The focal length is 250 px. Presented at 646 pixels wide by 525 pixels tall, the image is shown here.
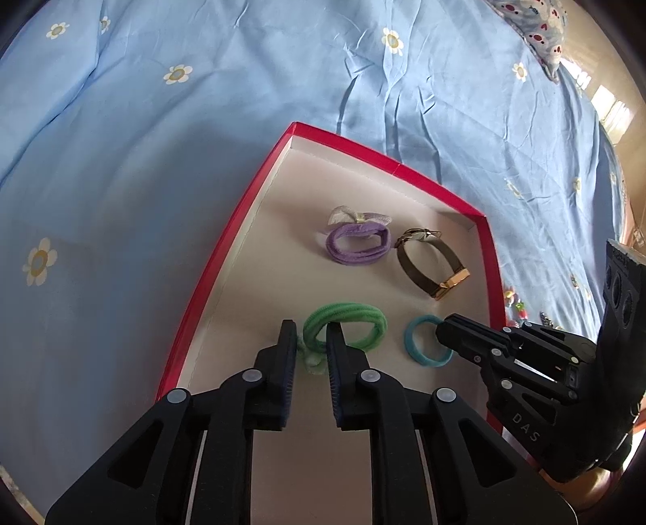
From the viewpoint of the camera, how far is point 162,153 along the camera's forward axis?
7.39 inches

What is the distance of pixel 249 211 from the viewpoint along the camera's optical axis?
14.7cm

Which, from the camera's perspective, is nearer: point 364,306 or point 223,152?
point 364,306

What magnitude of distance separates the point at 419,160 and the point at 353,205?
0.537 ft

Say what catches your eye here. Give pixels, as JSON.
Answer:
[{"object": "green fabric hair tie", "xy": [344, 325]}]

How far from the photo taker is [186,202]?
0.171 metres

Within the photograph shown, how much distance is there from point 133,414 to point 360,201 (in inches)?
8.68

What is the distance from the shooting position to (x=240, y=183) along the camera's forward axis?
19.2 centimetres

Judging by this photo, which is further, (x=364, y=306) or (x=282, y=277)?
(x=282, y=277)

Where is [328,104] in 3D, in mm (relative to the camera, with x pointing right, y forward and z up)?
(24, 288, 220)

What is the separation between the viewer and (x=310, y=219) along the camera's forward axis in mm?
172

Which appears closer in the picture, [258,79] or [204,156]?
[204,156]

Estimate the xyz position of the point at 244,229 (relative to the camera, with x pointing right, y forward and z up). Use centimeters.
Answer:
(-4.0, 14.5, 2.2)

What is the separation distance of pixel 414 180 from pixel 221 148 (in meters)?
0.184

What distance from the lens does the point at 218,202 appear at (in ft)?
0.583

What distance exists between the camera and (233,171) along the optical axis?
197mm

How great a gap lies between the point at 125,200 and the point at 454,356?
285 millimetres

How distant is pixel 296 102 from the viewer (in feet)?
0.919
